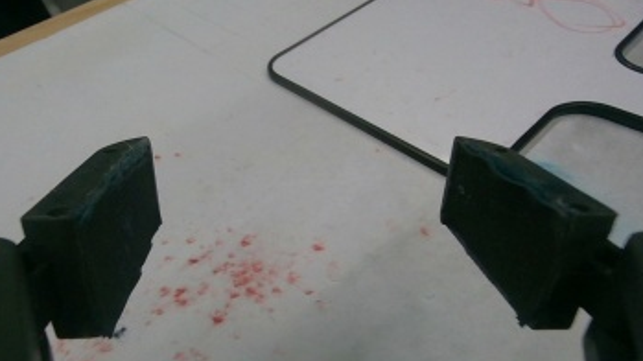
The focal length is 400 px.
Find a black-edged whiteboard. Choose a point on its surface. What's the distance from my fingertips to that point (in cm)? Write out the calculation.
Where the fingertips would meet: pixel (297, 170), depth ≈ 10.8 cm
Black-edged whiteboard: pixel (481, 45), depth ≈ 24.6 cm
Forward = object depth - fingertip depth = 24.6 - 10.8 = 13.8 cm
Right of the fingertips ≈ 12.0 cm
Down from the fingertips ≈ -8.4 cm
Distance = √(forward² + right² + down²) = √(13.8² + 12.0² + (-8.4)²) = 20.1 cm
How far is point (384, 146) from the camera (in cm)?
20.5
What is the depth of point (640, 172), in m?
0.17
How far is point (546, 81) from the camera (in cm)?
21.5
